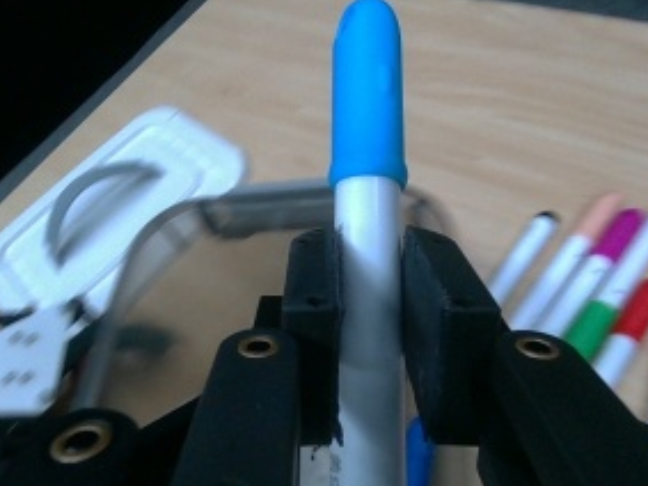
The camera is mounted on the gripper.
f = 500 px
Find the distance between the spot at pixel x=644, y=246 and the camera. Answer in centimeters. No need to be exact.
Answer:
Estimated at 31cm.
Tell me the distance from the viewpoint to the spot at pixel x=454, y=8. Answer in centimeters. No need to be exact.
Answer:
That's 50cm.
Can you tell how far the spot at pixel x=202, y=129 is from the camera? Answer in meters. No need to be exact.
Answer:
Looks like 0.48m.
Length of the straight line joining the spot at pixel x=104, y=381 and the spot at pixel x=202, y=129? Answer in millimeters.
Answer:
Roughly 303mm in a straight line.
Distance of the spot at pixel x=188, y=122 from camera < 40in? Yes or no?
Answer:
yes
